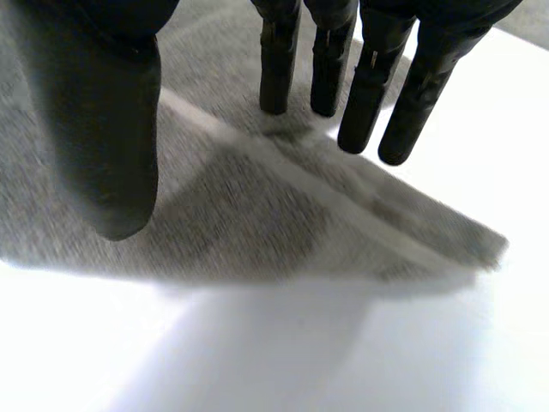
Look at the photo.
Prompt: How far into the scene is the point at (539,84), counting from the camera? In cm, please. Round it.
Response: 43 cm

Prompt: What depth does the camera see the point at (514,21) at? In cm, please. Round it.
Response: 51 cm

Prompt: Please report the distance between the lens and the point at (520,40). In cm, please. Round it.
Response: 50 cm

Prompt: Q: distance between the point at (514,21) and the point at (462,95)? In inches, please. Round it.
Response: 10 in

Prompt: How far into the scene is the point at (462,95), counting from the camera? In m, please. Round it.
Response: 0.39 m

